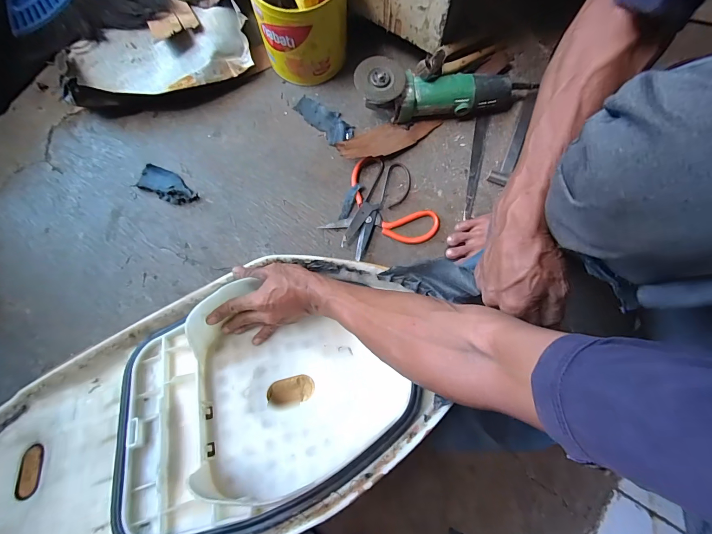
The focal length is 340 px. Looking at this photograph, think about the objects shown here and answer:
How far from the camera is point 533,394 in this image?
0.714 ft

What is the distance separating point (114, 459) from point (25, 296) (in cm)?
34.6

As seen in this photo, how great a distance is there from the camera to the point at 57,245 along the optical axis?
592mm

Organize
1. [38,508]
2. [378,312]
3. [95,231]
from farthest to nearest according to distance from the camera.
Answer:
[95,231]
[38,508]
[378,312]

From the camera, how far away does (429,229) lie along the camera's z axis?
577 mm

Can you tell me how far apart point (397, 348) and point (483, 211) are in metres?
0.371

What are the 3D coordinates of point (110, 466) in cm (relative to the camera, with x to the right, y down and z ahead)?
(-31.9, 25.9, 44.3)

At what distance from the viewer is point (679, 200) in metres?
0.167

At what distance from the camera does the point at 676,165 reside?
0.539 ft

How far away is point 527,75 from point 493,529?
0.759 meters

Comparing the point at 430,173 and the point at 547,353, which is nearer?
the point at 547,353

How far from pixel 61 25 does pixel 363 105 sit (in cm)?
56.3

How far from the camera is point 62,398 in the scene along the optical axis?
509 mm

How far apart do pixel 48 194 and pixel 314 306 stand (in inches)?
21.19

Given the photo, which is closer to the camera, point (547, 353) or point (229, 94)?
point (547, 353)

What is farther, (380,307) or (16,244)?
(16,244)

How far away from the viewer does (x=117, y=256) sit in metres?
0.584

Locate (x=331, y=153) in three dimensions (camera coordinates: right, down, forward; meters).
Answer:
(-0.045, -0.204, 0.612)

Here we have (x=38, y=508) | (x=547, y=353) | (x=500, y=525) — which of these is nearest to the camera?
(x=547, y=353)

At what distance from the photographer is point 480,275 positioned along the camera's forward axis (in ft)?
1.252

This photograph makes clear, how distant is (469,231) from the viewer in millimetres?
559

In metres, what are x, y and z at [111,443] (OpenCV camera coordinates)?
(-0.330, 0.237, 0.460)

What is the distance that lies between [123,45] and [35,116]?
0.203 metres
